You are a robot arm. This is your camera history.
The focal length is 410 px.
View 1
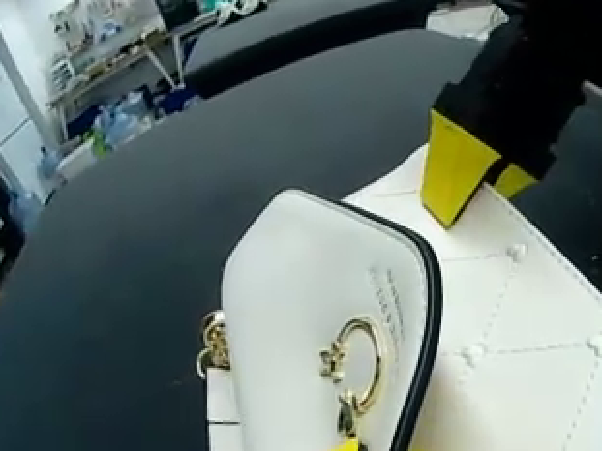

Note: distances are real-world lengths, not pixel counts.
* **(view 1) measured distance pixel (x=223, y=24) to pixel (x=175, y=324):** 186.2 cm
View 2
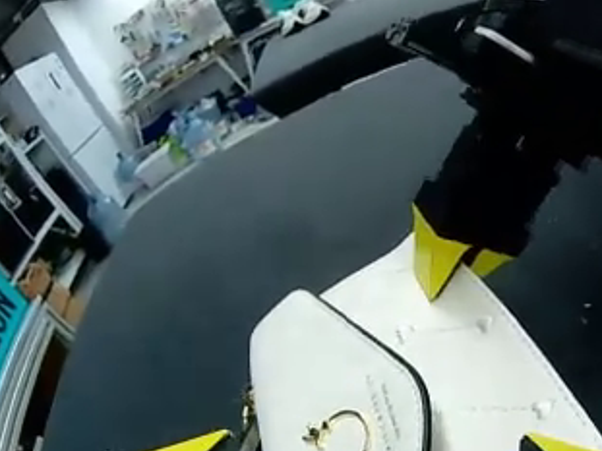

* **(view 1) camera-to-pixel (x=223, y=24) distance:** 177.1 cm
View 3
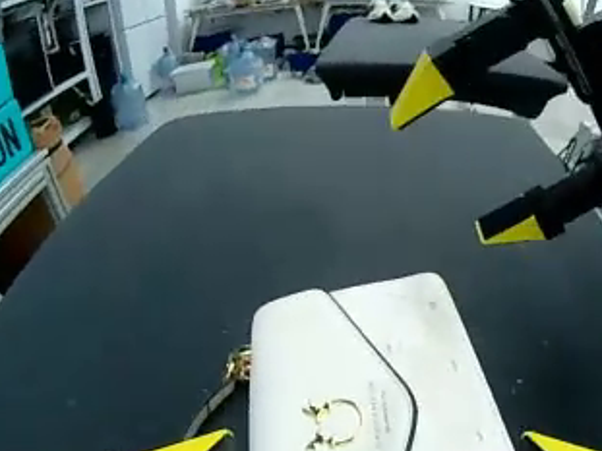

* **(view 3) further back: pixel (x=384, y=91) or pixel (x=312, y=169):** Pixel (x=384, y=91)
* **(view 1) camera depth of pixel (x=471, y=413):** 10.5 cm
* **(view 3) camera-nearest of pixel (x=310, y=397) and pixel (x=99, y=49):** Pixel (x=310, y=397)
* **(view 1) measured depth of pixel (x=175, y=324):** 24.6 cm
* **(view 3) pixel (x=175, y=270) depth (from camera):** 39.4 cm
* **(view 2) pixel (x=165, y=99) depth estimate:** 468.4 cm
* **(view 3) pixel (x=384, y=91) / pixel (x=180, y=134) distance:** 58.4 cm
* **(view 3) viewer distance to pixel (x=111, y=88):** 351.8 cm
